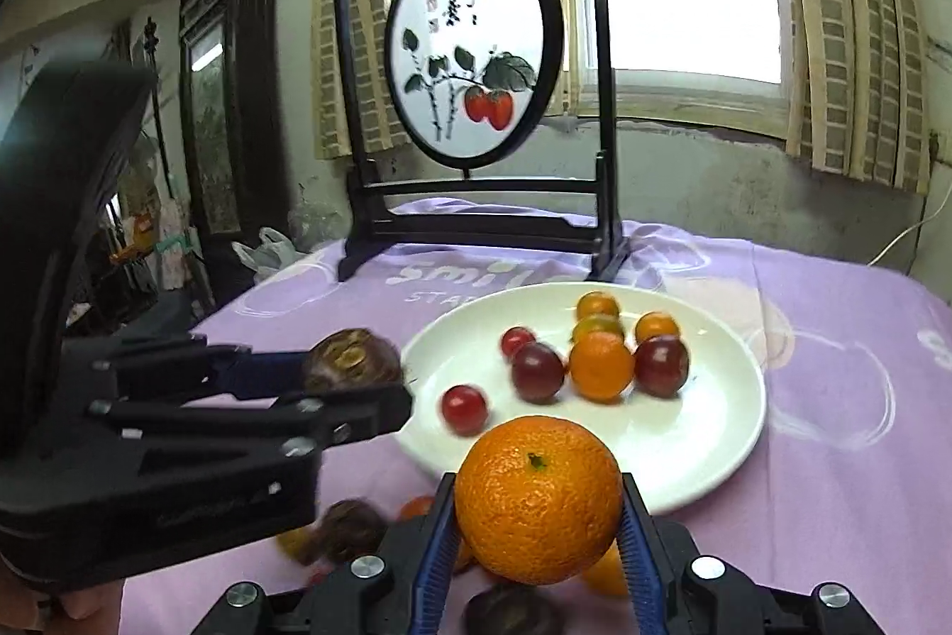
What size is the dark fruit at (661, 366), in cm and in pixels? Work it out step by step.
Real size ≈ 4.3 cm
Endpoints: (661, 335), (661, 396)
Size in the image = 396 − 335 = 61 px
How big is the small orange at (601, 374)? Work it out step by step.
Real size ≈ 4.7 cm
Endpoints: (601, 331), (601, 401)
Size in the image = 401 − 331 = 70 px
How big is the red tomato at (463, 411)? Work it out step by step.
Real size ≈ 3.1 cm
Endpoints: (463, 385), (463, 434)
Size in the image = 434 − 385 = 49 px
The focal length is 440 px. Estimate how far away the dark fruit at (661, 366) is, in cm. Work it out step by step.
Depth = focal length × real size / size in the image = 440 × 4.3 / 61 = 31.0 cm
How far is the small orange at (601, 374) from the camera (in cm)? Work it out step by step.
Depth = focal length × real size / size in the image = 440 × 4.7 / 70 = 29.5 cm
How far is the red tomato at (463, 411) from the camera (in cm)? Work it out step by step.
Depth = focal length × real size / size in the image = 440 × 3.1 / 49 = 27.8 cm
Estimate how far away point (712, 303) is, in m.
0.391
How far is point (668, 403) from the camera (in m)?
0.297
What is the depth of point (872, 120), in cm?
54.5
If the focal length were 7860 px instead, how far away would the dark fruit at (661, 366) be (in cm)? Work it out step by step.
Depth = focal length × real size / size in the image = 7860 × 4.3 / 61 = 554.1 cm
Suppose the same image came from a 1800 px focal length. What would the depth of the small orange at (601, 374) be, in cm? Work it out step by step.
Depth = focal length × real size / size in the image = 1800 × 4.7 / 70 = 120.9 cm
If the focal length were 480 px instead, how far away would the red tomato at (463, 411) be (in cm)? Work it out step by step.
Depth = focal length × real size / size in the image = 480 × 3.1 / 49 = 30.4 cm
